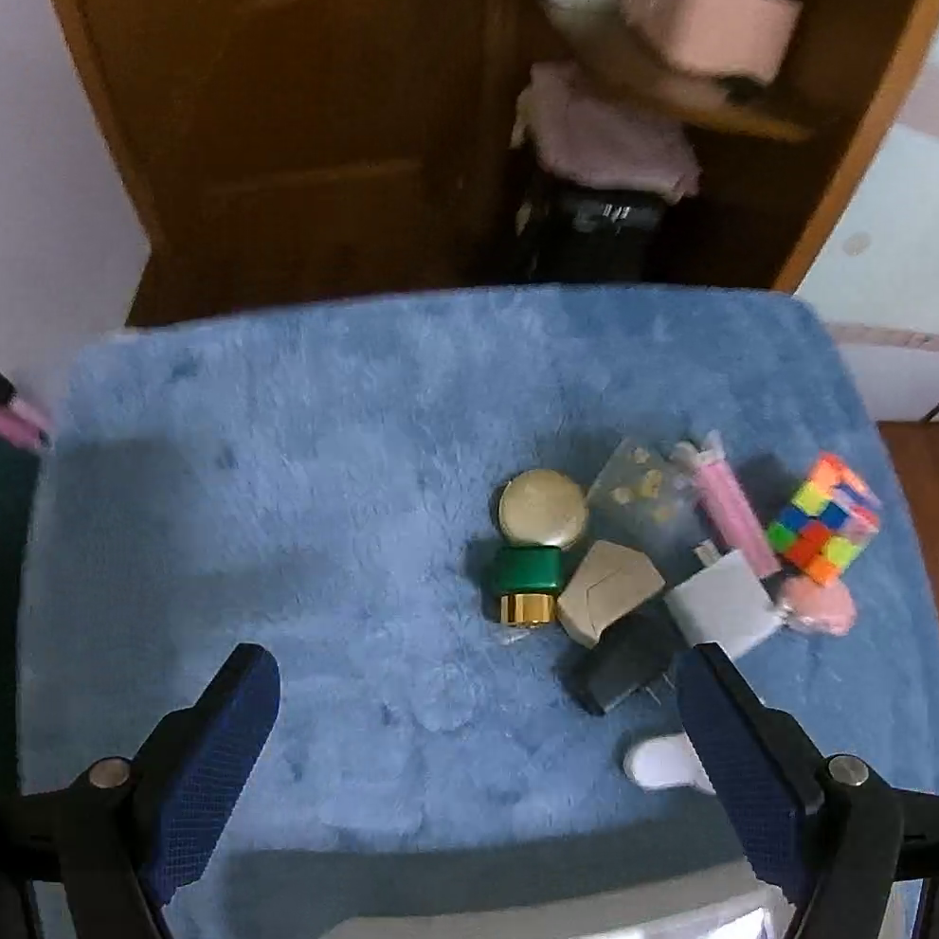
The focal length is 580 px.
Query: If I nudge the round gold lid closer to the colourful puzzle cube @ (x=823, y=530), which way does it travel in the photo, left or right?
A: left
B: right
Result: B
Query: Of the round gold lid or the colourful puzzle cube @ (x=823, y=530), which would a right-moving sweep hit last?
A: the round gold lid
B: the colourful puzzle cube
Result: B
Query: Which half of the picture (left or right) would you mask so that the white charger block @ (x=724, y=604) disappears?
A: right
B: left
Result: A
